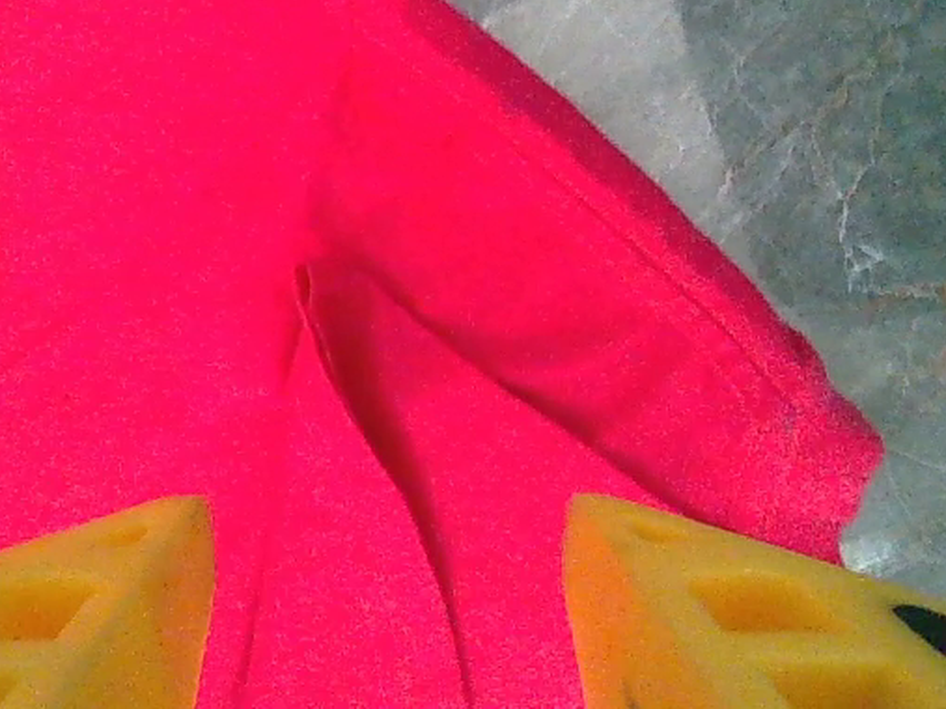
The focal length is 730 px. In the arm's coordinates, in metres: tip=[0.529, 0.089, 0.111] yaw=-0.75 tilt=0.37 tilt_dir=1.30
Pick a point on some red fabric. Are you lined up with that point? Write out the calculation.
Red fabric: at (168, 204)
Going straight down, the gripper lands at: (450, 358)
Error right in the picture ~ -0.069 m
Error up in the picture ~ 0.036 m
Picture right, in the arm's axes = (cos(yaw), sin(yaw)) = (cos(-0.75), sin(-0.75)) = (0.732, -0.682)
Picture up, in the arm's axes = (-sin(yaw), cos(yaw)) = (0.682, 0.732)
Move = error right * picture right + error up * picture up = -0.069 * (0.732, -0.682) + 0.036 * (0.682, 0.732) = (-0.026, 0.073) m
Goal = tip + move = (0.529, 0.089) + (-0.026, 0.073) = (0.503, 0.162) m
Length of the move = sqrt((-0.026)**2 + 0.073**2) = 0.077 m
Lined up (within 0.02 m)? 0.077 >= 0.02, so no
